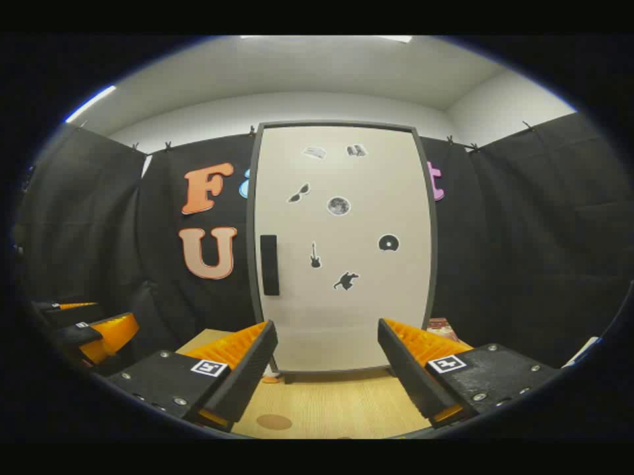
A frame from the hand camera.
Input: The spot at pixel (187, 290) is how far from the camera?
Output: 92.2 centimetres.
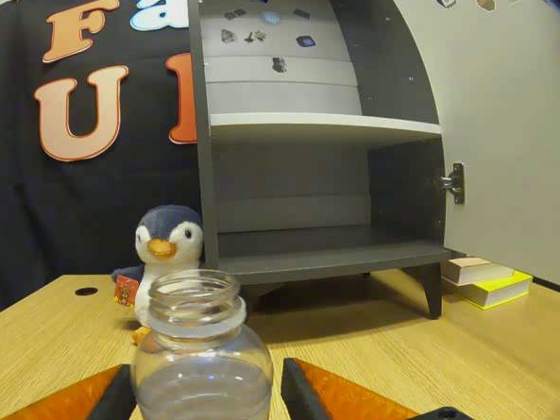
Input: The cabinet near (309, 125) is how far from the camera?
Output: 36.9 centimetres.
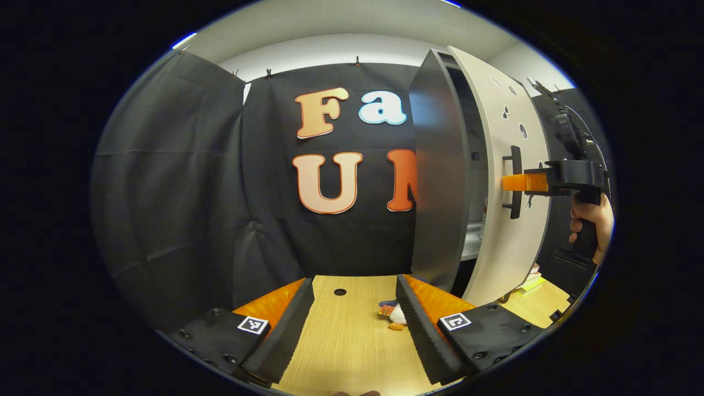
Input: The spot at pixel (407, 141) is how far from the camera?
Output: 77.7 centimetres.
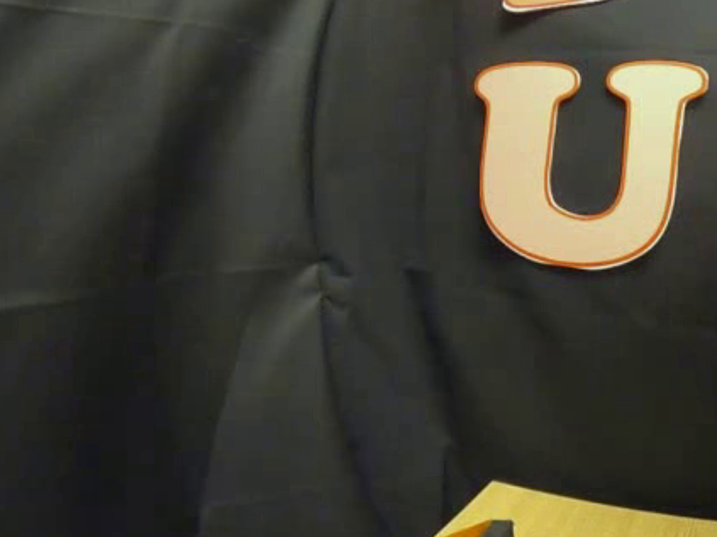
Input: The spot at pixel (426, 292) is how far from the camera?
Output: 83.7 centimetres.
